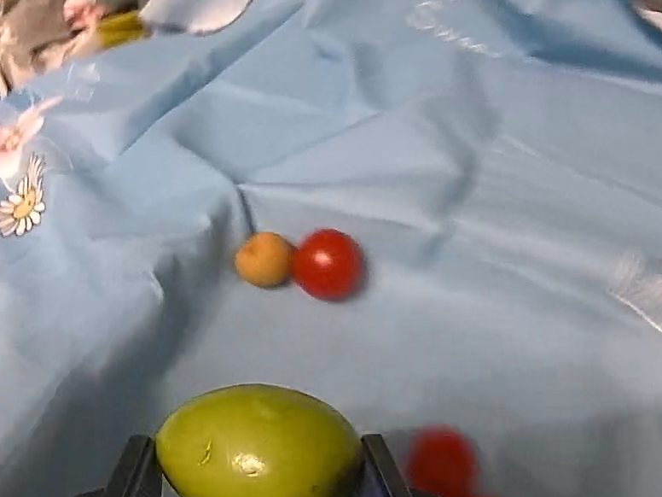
Question: If the red tomato seen at [328, 260] started tipping sideways toward the red fruit seen at [441, 464], which side of the red tomato seen at [328, 260], right or left as the camera sees it, would need a brace?
A) left
B) right
Answer: B)

Question: In a horizontally flipped copy of this image, which side of the red fruit seen at [441, 464] would the red tomato seen at [328, 260] be on, right or left?
A) left
B) right
Answer: B)

